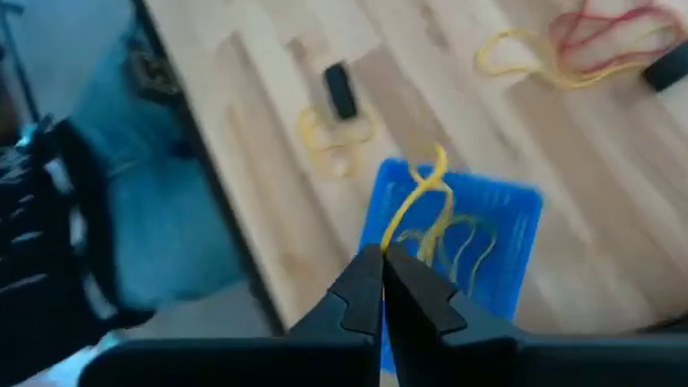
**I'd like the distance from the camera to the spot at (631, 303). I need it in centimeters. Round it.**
Close to 26 centimeters.

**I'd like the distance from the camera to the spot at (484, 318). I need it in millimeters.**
62 millimeters.

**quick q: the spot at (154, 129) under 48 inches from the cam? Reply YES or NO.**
YES.

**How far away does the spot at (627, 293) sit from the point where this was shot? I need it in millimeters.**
Roughly 261 millimeters.

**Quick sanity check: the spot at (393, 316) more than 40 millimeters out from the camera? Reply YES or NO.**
YES.

